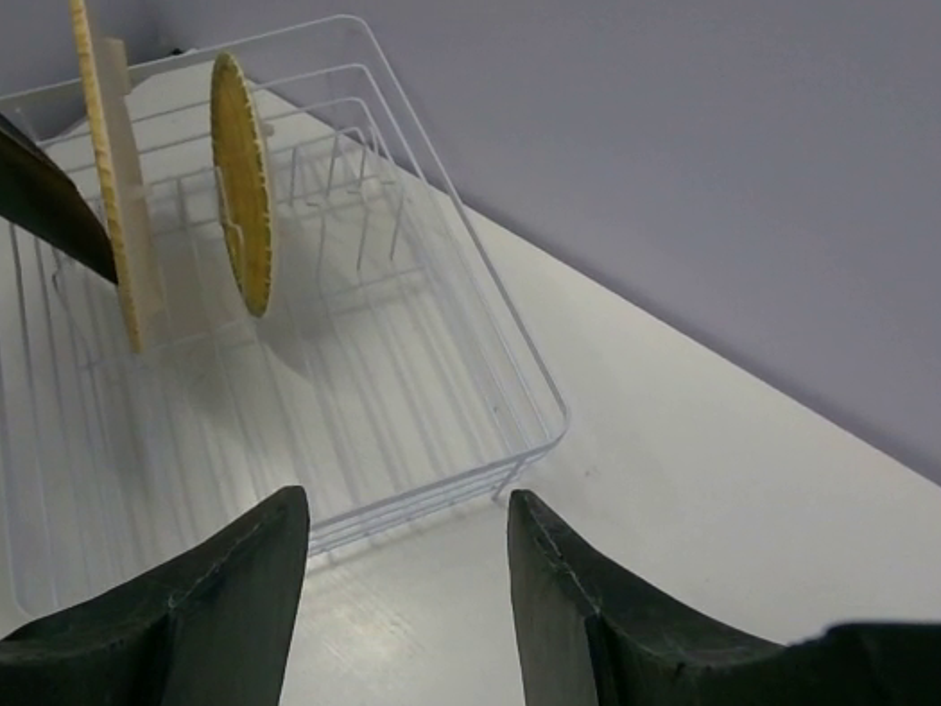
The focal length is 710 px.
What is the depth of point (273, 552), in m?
0.119
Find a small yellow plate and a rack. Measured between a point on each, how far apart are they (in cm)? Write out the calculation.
Small yellow plate: pixel (241, 180), depth: about 48.3 cm
Rack: pixel (382, 404), depth: about 52.3 cm
Offset in the image plane: about 18.1 cm
Depth offset = 52.3 - 48.3 = 4.0 cm
Straight-line distance = sqrt(offset in the image plane^2 + depth offset^2) = sqrt(18.1^2 + 4.0^2) = 18.5 cm
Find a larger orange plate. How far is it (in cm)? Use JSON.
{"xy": [112, 162], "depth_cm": 36.4}
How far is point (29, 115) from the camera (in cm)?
66.5
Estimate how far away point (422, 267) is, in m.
0.580
